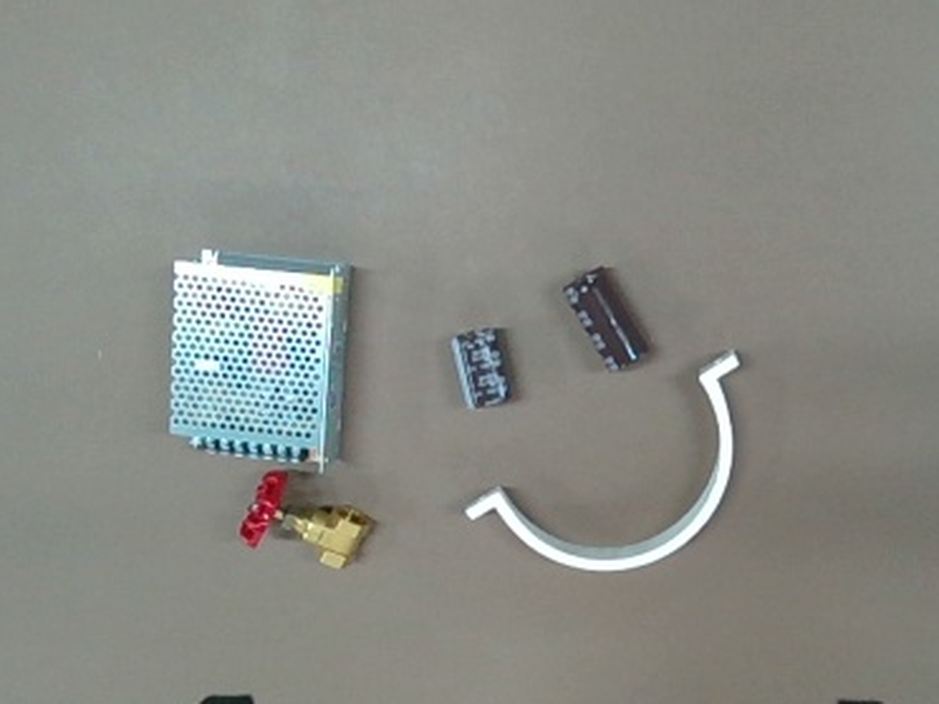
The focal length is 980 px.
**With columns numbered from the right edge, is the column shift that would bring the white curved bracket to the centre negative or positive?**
positive

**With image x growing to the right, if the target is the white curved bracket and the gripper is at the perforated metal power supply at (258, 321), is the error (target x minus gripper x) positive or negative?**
positive

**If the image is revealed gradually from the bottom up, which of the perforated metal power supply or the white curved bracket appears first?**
the white curved bracket

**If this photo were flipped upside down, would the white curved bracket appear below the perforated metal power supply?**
no

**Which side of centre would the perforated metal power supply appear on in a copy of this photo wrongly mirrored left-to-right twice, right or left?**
left

